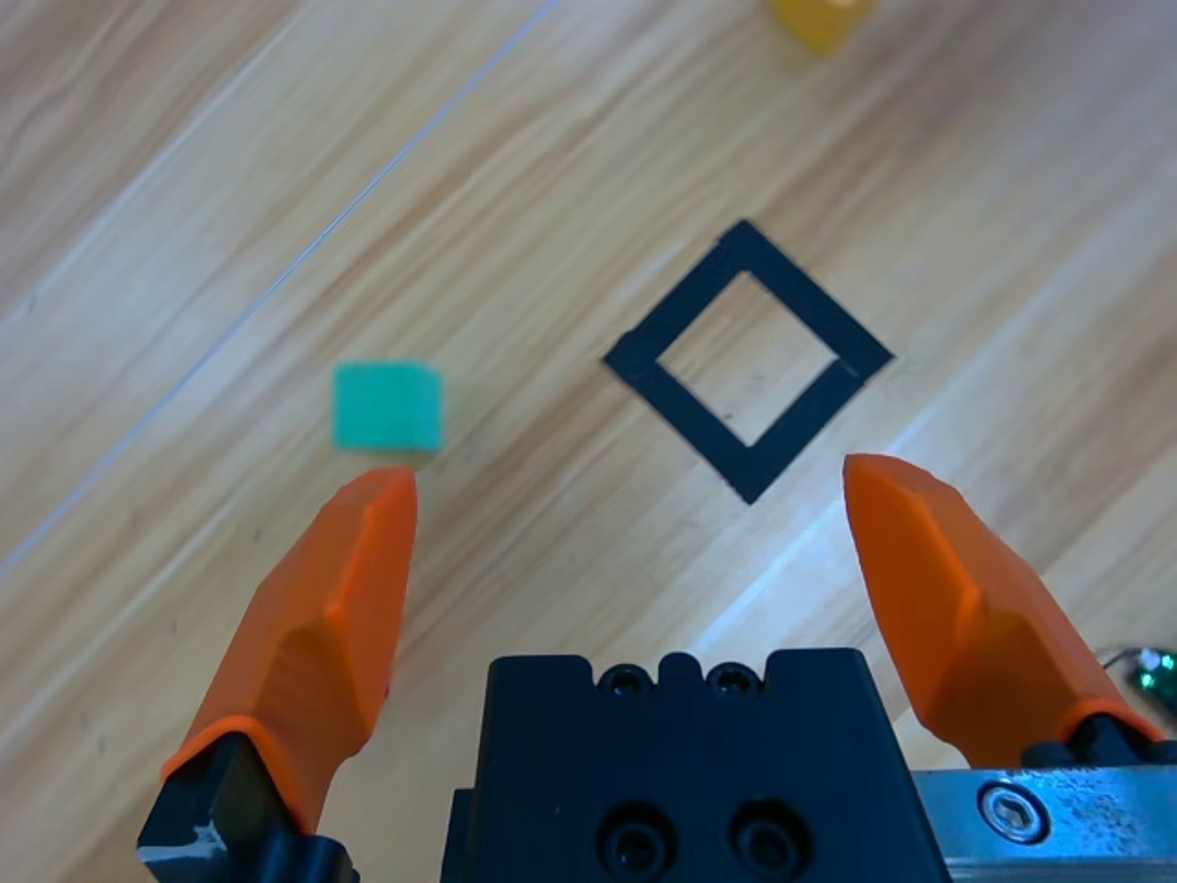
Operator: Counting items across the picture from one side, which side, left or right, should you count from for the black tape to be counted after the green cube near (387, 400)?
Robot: Left
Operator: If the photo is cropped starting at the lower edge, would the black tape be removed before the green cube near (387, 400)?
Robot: No
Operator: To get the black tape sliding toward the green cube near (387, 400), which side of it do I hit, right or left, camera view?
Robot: Right
